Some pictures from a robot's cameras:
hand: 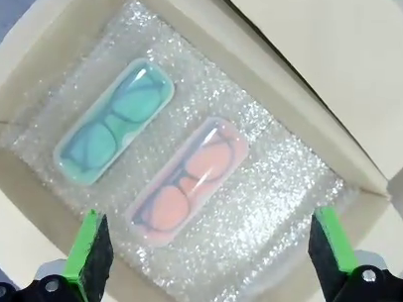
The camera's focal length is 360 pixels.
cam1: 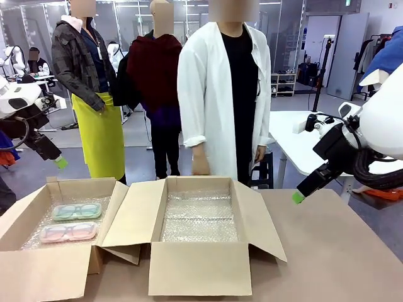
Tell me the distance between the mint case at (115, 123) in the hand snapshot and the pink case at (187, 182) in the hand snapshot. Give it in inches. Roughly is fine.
4 inches.
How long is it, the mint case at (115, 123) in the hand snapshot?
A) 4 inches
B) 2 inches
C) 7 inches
C
